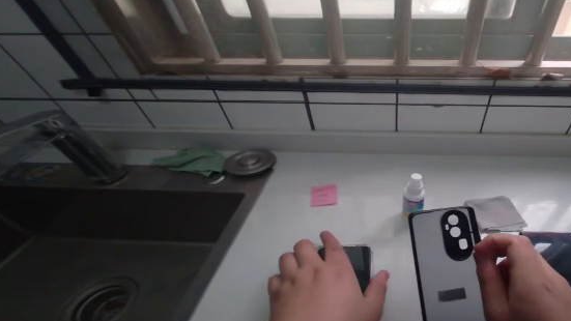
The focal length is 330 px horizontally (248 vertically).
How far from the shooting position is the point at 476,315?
1.001 ft

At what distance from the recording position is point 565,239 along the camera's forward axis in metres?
0.38

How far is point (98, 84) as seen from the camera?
63.9cm

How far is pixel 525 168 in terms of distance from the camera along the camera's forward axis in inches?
19.35

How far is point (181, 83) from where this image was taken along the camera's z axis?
0.60 metres

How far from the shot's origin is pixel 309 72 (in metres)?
0.52

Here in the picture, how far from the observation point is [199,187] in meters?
0.64

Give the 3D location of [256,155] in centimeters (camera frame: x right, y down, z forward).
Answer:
(-4.5, -1.5, 64.3)

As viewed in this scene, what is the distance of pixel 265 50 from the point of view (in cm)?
51.6

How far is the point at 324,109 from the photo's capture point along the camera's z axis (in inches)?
22.98

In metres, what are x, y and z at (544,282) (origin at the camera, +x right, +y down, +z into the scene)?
(0.212, 0.138, 0.249)
